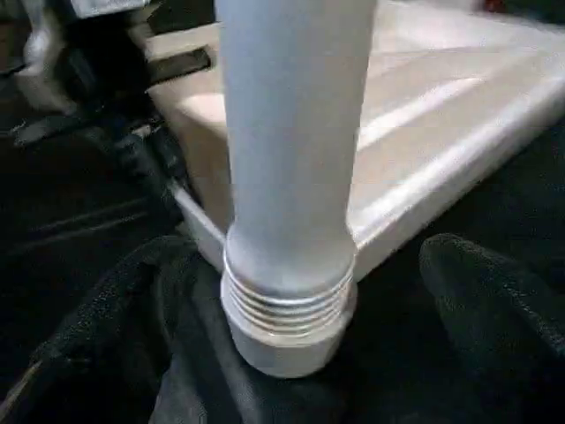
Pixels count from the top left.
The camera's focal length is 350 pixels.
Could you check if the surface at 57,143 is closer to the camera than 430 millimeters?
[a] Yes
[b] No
[a]

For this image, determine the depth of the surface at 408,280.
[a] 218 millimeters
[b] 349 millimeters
[a]

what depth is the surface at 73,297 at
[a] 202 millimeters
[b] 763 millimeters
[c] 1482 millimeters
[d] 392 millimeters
[a]

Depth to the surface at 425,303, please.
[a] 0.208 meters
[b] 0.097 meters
[a]

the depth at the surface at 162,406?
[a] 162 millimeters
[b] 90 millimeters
[a]

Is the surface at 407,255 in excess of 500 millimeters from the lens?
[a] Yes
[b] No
[b]

